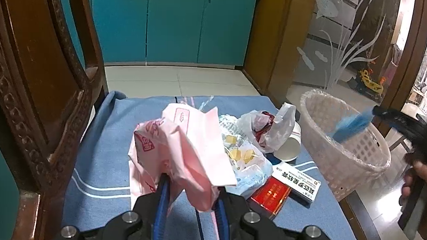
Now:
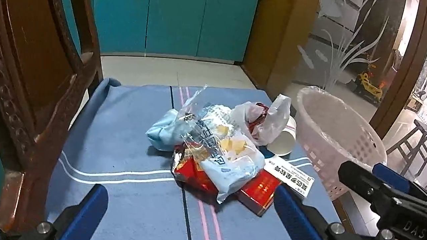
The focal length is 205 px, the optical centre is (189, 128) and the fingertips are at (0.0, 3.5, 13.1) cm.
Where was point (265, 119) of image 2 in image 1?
[271, 128]
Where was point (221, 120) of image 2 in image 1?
[229, 131]
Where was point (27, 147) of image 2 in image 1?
[41, 168]
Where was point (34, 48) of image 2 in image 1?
[41, 66]
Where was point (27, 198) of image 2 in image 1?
[45, 218]
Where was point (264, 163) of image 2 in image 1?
[272, 170]
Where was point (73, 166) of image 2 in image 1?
[85, 181]
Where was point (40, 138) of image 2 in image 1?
[53, 158]
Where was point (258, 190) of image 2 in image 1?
[267, 196]
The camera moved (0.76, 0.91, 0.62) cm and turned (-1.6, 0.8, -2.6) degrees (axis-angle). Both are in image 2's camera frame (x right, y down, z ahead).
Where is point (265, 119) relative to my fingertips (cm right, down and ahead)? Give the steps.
In image 1: (271, 128)
Lens distortion: small
Corrected for the turn = (271, 128) rotated by (1.6, -0.8, 2.6) degrees = (268, 126)
Shift in y = 126 - 119 = 7 px, too small to triangulate
Depth by eye ~ 26.8 cm
Right of the camera ~ 10.4 cm
Down from the camera ~ -1.3 cm
Offset = (right, down, depth) - fingertips = (10.4, -1.3, 26.8) - (0.0, 3.5, 13.1) = (10.4, -4.8, 13.7) cm
Would closing now pinch that exact spot? no
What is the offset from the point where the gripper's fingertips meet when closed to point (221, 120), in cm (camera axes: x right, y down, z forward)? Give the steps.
In image 1: (229, 131)
Lens distortion: small
Corrected for the turn = (229, 131) rotated by (1.6, -0.8, 2.6) degrees = (226, 127)
Shift in y = 127 - 120 = 7 px, too small to triangulate
Depth by eye ~ 29.1 cm
Right of the camera = (x - centre x) * depth / focal length = (221 - 189) * 29.1 / 205 = 4.5 cm
Down from the camera = (y - centre y) * depth / focal length = (120 - 128) * 29.1 / 205 = -1.1 cm
Offset = (right, down, depth) - fingertips = (4.5, -1.1, 29.1) - (0.0, 3.5, 13.1) = (4.5, -4.6, 16.0) cm
Would closing now pinch that exact spot? no
